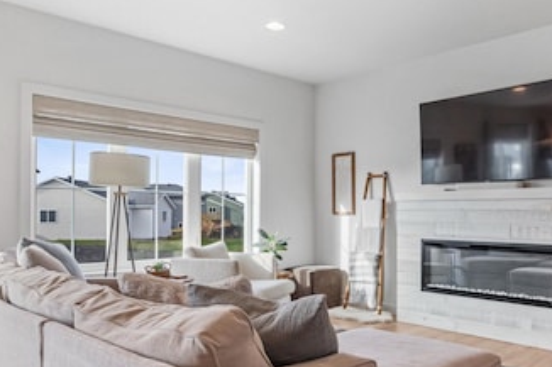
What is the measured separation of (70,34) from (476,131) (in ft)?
11.5

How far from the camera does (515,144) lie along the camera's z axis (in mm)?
4121

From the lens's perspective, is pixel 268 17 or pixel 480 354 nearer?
pixel 480 354

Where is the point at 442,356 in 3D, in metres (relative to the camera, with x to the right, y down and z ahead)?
(0.74, 0.76, 2.13)

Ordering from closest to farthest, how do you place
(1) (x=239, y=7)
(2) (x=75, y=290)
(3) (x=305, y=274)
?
(2) (x=75, y=290), (1) (x=239, y=7), (3) (x=305, y=274)

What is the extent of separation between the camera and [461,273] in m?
4.52

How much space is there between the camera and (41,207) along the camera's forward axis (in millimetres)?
4411

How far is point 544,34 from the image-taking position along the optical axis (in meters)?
4.11

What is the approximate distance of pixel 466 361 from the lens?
209 cm

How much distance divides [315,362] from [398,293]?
3.64 meters

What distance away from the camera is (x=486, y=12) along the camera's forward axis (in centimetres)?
384

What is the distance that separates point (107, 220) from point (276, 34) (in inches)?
87.4

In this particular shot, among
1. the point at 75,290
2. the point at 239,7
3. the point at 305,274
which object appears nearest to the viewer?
the point at 75,290

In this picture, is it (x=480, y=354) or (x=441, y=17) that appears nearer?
(x=480, y=354)

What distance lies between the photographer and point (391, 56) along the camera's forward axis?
505 centimetres

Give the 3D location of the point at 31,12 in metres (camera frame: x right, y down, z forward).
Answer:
(-1.84, -1.30, 4.28)

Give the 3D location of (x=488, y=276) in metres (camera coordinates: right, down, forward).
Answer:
(1.91, 0.84, 4.32)

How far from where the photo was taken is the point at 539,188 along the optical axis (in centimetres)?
401

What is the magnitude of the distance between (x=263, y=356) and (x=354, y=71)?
4.61 m

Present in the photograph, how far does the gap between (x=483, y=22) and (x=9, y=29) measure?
3.67 metres

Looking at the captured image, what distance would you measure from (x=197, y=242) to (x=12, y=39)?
230cm

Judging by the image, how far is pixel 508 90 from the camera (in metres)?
4.18

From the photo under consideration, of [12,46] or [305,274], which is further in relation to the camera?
[305,274]
